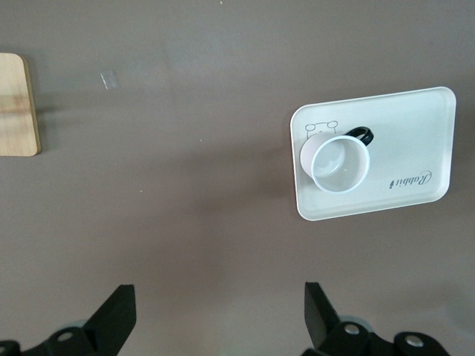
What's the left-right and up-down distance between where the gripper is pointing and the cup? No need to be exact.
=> 19 cm right / 7 cm up
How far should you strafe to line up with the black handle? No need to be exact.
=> 22 cm right
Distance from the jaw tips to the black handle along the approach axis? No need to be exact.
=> 34 cm
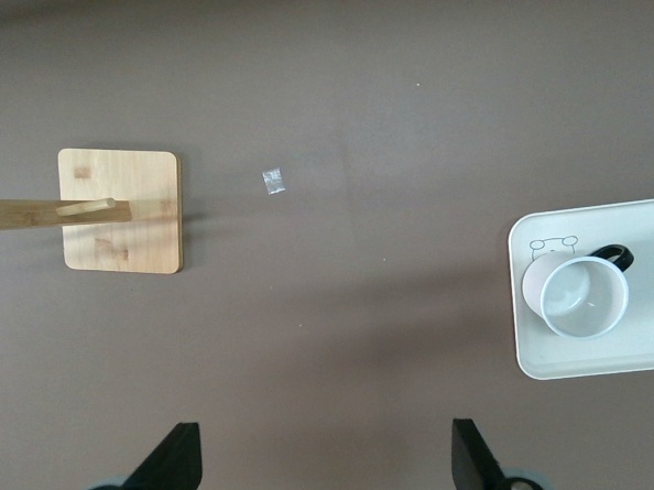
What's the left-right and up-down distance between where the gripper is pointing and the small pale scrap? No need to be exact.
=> 10 cm left / 15 cm up
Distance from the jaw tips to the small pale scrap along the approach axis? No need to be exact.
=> 40 cm
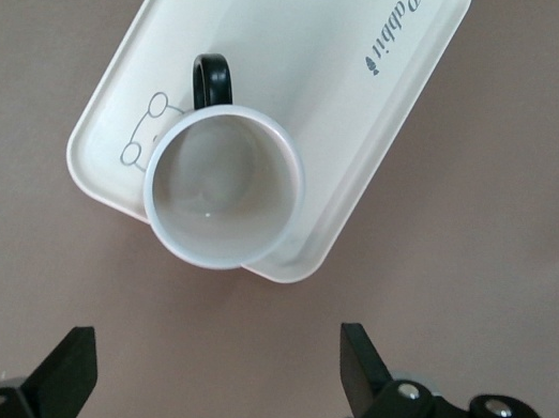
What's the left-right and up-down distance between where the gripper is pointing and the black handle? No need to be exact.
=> 1 cm left / 12 cm up
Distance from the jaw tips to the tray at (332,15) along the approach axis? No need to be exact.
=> 18 cm
